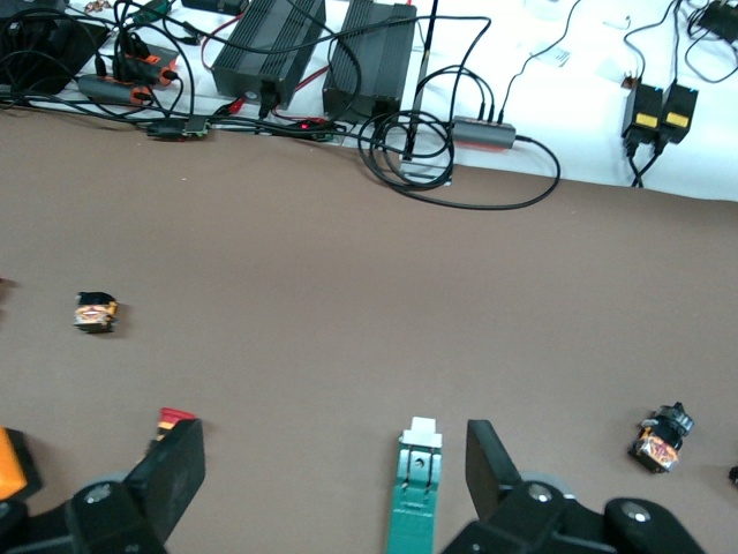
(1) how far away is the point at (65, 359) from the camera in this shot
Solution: 20.4 inches
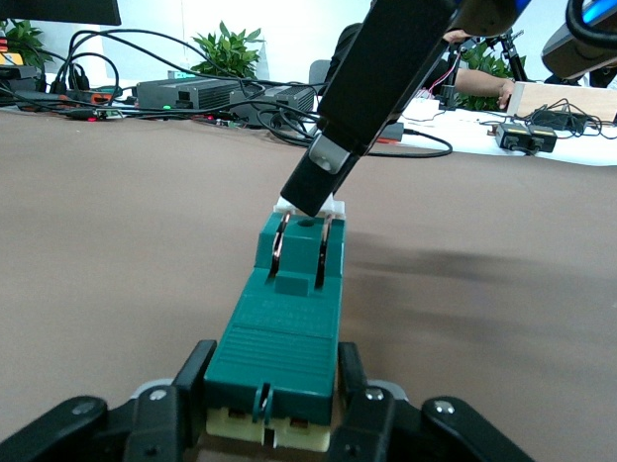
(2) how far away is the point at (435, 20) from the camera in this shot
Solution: 6.0 inches
